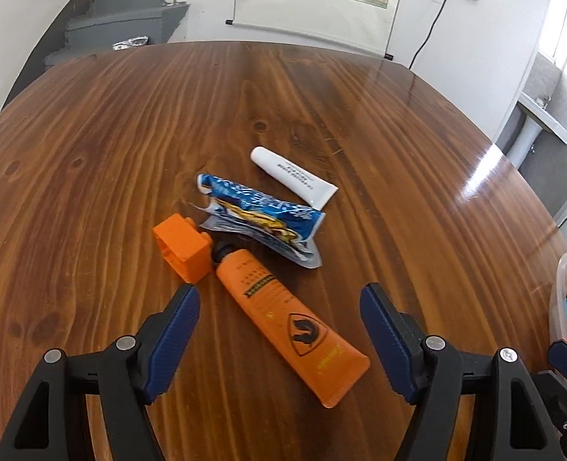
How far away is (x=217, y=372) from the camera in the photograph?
0.445ft

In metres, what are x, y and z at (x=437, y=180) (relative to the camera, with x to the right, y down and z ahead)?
(0.177, -0.055, 0.278)

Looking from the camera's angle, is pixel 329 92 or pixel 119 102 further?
pixel 329 92

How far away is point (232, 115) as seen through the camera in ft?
0.981

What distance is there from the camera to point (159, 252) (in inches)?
6.96

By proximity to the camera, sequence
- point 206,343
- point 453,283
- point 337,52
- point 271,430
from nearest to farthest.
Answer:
point 271,430 → point 206,343 → point 453,283 → point 337,52

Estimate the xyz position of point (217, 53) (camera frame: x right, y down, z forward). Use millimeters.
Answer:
(-133, -357, 463)

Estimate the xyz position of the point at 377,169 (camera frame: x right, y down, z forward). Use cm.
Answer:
(9.8, -6.3, 27.1)

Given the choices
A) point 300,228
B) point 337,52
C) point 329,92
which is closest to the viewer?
point 300,228

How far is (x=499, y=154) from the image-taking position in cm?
37.9

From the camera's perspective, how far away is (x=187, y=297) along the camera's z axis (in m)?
0.104

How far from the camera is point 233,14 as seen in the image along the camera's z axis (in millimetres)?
1005

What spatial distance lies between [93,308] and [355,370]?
16.4cm

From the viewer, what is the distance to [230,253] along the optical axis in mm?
161

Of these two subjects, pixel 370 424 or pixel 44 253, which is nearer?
pixel 370 424

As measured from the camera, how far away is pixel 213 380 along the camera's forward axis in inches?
5.20

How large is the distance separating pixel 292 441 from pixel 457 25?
133.0 cm

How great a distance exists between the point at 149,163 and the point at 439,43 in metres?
1.211

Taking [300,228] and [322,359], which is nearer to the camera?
[322,359]

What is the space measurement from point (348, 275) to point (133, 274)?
147mm

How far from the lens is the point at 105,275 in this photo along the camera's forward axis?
15.8cm

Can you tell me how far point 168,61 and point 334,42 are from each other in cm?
88.0

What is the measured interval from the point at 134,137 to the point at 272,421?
28.5 cm
